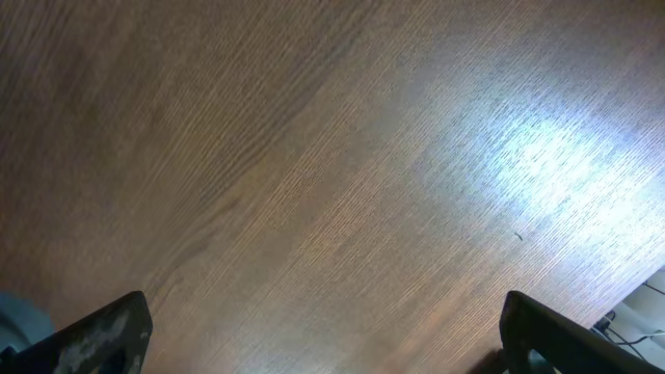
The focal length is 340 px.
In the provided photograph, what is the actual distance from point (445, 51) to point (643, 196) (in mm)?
237

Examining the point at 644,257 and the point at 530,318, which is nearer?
the point at 530,318

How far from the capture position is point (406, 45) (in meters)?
0.258

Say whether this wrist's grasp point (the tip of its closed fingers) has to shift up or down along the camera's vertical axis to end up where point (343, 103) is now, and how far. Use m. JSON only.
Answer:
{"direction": "up", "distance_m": 0.101}

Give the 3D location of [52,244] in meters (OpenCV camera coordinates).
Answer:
(-0.244, 0.052, 0.294)

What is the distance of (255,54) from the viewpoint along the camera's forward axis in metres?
0.255

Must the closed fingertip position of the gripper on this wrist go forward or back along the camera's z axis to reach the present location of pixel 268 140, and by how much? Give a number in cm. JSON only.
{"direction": "forward", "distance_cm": 18.1}

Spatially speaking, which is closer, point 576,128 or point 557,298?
point 576,128

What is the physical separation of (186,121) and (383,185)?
0.560ft

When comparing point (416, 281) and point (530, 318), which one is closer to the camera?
point (530, 318)

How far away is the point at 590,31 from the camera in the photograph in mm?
262

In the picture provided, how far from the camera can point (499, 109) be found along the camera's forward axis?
27.7 cm

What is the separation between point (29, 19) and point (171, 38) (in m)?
0.098

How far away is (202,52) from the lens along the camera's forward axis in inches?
9.92

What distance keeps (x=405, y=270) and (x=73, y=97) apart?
1.034 feet

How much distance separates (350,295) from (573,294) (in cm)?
23.0

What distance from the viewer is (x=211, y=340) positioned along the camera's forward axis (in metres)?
0.335

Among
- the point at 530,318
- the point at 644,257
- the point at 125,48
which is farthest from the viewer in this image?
the point at 644,257

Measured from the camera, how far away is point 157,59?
252mm

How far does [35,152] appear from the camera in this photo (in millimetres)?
269

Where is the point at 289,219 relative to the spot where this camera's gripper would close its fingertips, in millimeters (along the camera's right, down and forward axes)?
(-35, -5, 204)

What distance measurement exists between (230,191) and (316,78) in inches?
4.66

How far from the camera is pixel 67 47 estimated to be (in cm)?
24.6

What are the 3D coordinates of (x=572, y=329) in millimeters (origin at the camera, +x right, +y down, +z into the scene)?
(49, 29, 68)

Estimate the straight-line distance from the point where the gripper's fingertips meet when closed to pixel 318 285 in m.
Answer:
0.234

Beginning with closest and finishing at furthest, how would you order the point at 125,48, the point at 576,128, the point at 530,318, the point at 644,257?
the point at 530,318
the point at 125,48
the point at 576,128
the point at 644,257

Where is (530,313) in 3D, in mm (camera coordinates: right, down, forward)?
(47, 30, 78)
